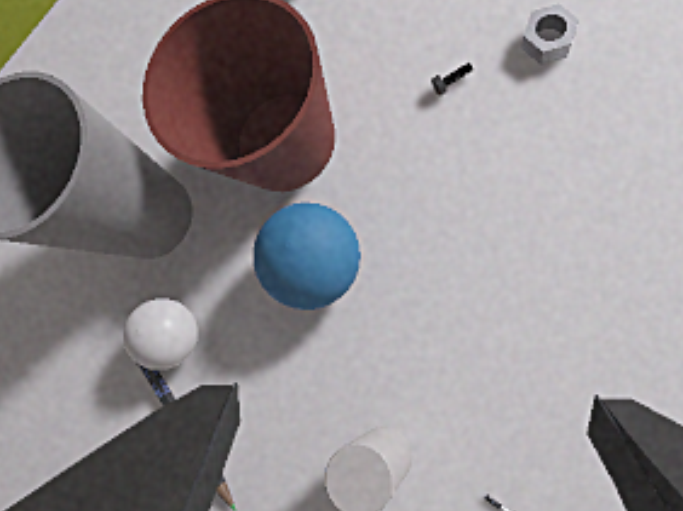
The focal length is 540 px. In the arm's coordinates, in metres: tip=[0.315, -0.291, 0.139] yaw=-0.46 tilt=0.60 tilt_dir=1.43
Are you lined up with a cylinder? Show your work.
Cylinder: pixel (366, 471)
Spot straight below the gripper: (456, 380)
Offset right in the picture ≈ -0.033 m
Offset up in the picture ≈ -0.035 m
Picture right, in the arm's axes = (cos(yaw), sin(yaw)) = (cos(-0.46), sin(-0.46)) = (0.896, -0.444)
Picture up, in the arm's axes = (-sin(yaw), cos(yaw)) = (0.444, 0.896)
Move = offset right × picture right + offset up × picture up = -0.033 × (0.896, -0.444) + (-0.035) × (0.444, 0.896) = (-0.045, -0.017) m
Goal = tip + move = (0.315, -0.291) + (-0.045, -0.017) = (0.270, -0.308) m
Distance to move = √((-0.045)² + (-0.017)²) = 0.048 m
Lined up (within 0.02 m)? 0.048 ≥ 0.02, so no
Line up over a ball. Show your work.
Ball: pixel (306, 255)
Spot straight below the gripper: (456, 380)
Offset right in the picture ≈ -0.068 m
Offset up in the picture ≈ 0.058 m
Picture right, in the arm's axes = (cos(yaw), sin(yaw)) = (cos(-0.46), sin(-0.46)) = (0.896, -0.444)
Picture up, in the arm's axes = (-sin(yaw), cos(yaw)) = (0.444, 0.896)
Move = offset right × picture right + offset up × picture up = -0.068 × (0.896, -0.444) + 0.058 × (0.444, 0.896) = (-0.035, 0.082) m
Goal = tip + move = (0.315, -0.291) + (-0.035, 0.082) = (0.280, -0.209) m
Distance to move = √((-0.035)² + 0.082²) = 0.089 m
Lined up before moving (within 0.02 m)? 0.089 ≥ 0.02, so no
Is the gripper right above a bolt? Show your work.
Bolt: pixel (449, 78)
Spot straight below the gripper: (456, 380)
Offset right in the picture ≈ -0.003 m
Offset up in the picture ≈ 0.170 m
Picture right, in the arm's axes = (cos(yaw), sin(yaw)) = (cos(-0.46), sin(-0.46)) = (0.896, -0.444)
Picture up, in the arm's axes = (-sin(yaw), cos(yaw)) = (0.444, 0.896)
Move = offset right × picture right + offset up × picture up = -0.003 × (0.896, -0.444) + 0.170 × (0.444, 0.896) = (0.073, 0.154) m
Goal = tip + move = (0.315, -0.291) + (0.073, 0.154) = (0.388, -0.137) m
Distance to move = √(0.073² + 0.154²) = 0.170 m
Lined up (within 0.02 m)? 0.170 ≥ 0.02, so no
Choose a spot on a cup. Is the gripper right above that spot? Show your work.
Cup: pixel (240, 93)
Spot straight below the gripper: (456, 380)
Offset right in the picture ≈ -0.125 m
Offset up in the picture ≈ 0.165 m
Picture right, in the arm's axes = (cos(yaw), sin(yaw)) = (cos(-0.46), sin(-0.46)) = (0.896, -0.444)
Picture up, in the arm's axes = (-sin(yaw), cos(yaw)) = (0.444, 0.896)
Move = offset right × picture right + offset up × picture up = -0.125 × (0.896, -0.444) + 0.165 × (0.444, 0.896) = (-0.039, 0.203) m
Goal = tip + move = (0.315, -0.291) + (-0.039, 0.203) = (0.276, -0.088) m
Distance to move = √((-0.039)² + 0.203²) = 0.207 m
Lined up (within 0.02 m)? 0.207 ≥ 0.02, so no
